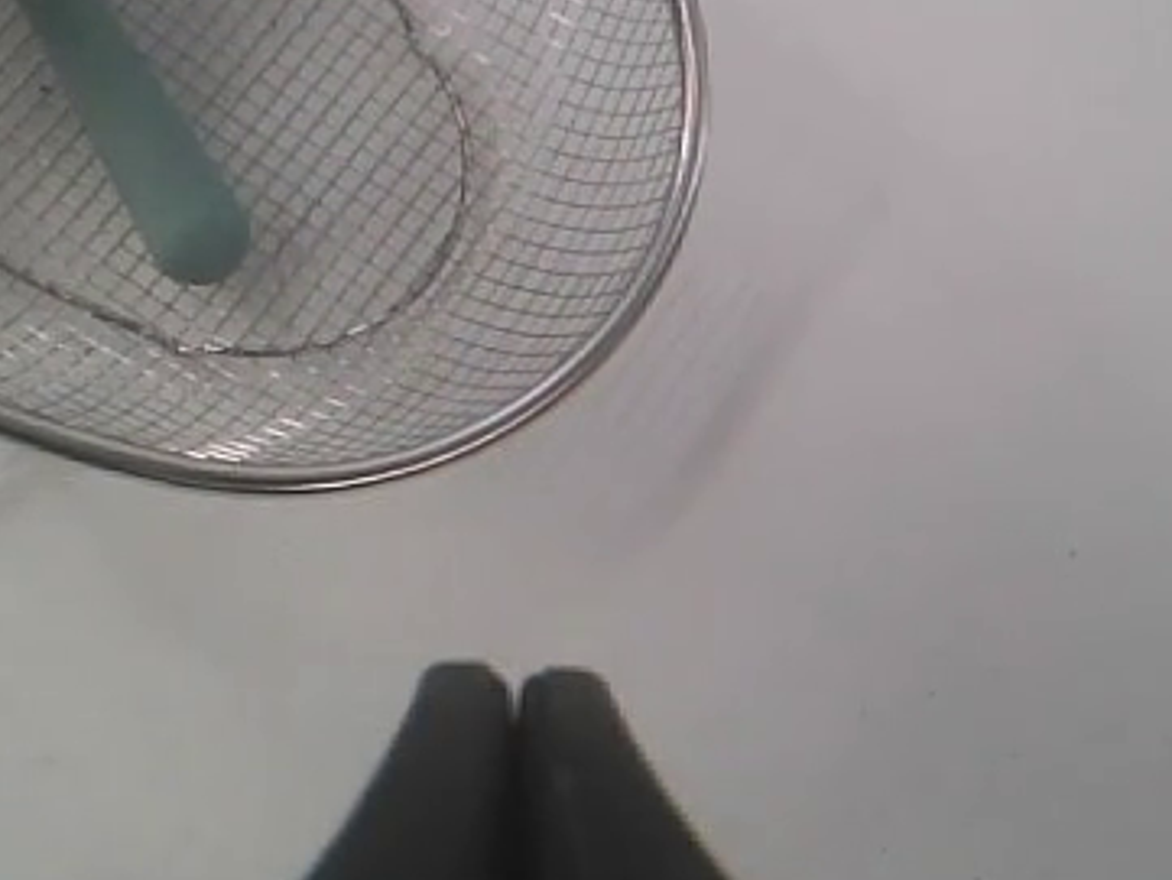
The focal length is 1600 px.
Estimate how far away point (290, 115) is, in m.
0.42
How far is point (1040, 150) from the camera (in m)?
0.45
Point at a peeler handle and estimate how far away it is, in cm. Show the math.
Position in the image: (176, 196)
Edge pixels: (84, 123), (154, 81)
Size in the image = √((154 − 84)² + (123 − 81)²) = 82 px
True size ≈ 2.0 cm
Distance = focal length × true size / size in the image = 1600 × 2.0 / 82 = 39.0 cm
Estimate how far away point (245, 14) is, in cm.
42.3
